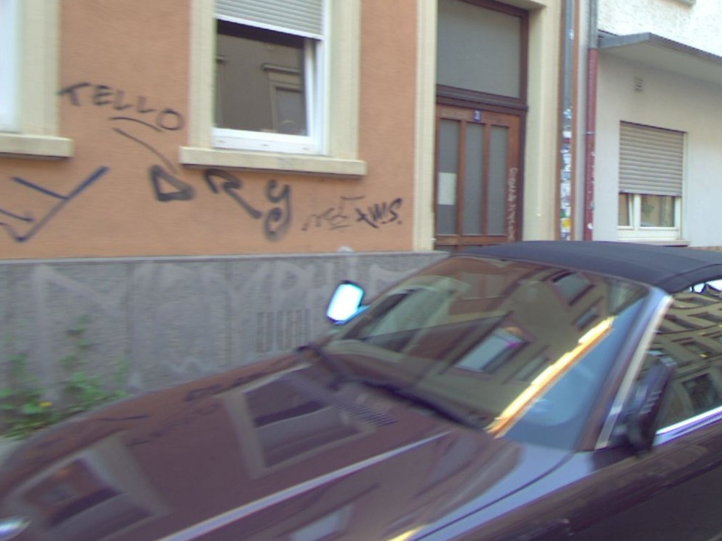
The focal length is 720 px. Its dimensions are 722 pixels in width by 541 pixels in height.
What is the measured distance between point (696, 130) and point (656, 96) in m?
1.00

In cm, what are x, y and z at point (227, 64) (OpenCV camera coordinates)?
(-173, -260, 955)

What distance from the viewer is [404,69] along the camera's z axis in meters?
6.18

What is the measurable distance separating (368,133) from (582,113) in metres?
2.83

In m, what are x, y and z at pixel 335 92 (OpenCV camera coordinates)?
(-0.20, -1.42, 5.92)

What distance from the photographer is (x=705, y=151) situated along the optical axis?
8973 millimetres

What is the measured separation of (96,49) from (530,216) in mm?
4415

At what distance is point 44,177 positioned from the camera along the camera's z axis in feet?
15.5

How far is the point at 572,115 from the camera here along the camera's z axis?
7.32 m

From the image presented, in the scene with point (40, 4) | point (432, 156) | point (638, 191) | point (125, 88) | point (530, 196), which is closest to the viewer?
point (40, 4)

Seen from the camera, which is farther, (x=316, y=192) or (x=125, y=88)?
(x=316, y=192)

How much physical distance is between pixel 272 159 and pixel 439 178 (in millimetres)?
1903

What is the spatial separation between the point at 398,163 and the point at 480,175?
4.14ft

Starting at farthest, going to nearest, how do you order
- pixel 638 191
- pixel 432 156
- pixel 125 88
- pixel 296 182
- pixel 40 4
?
1. pixel 638 191
2. pixel 432 156
3. pixel 296 182
4. pixel 125 88
5. pixel 40 4

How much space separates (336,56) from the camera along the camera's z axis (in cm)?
589

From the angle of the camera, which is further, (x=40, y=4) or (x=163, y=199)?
(x=163, y=199)

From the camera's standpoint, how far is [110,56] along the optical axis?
4.89 meters

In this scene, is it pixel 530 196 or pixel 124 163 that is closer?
pixel 124 163

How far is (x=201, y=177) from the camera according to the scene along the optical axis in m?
5.29

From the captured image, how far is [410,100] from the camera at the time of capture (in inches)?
246

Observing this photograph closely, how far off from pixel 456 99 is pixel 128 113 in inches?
124

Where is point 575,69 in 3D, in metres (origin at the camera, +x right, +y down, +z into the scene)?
(2.32, -2.08, 7.42)

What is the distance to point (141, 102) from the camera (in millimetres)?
4988
